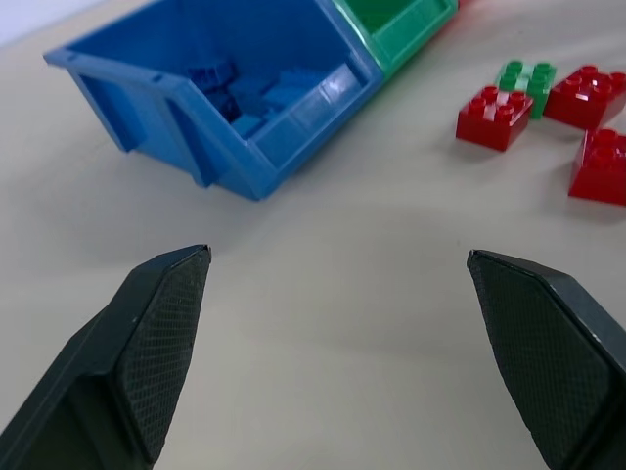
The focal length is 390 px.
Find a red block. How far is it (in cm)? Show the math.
Position in the image: (496, 117)
Edge pixels: (464, 107), (525, 126)
Size in the image = sqrt((525 - 464)^2 + (126 - 107)^2) = 64 px
Real size ≈ 3.9 cm
Depth = focal length * real size / size in the image = 390 * 3.9 / 64 = 23.8 cm
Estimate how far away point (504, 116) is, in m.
0.214
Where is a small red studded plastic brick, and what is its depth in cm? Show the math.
Position in the image: (599, 175)
Edge pixels: (597, 200), (608, 129)
Size in the image = sqrt((608 - 597)^2 + (200 - 129)^2) = 72 px
Real size ≈ 3.6 cm
Depth = focal length * real size / size in the image = 390 * 3.6 / 72 = 19.5 cm
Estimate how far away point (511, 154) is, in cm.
22.2
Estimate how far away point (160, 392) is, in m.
0.069
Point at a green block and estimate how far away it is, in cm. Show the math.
Position in the image: (518, 75)
Edge pixels: (498, 76), (549, 93)
Size in the image = sqrt((549 - 498)^2 + (93 - 76)^2) = 54 px
Real size ≈ 3.1 cm
Depth = focal length * real size / size in the image = 390 * 3.1 / 54 = 22.4 cm
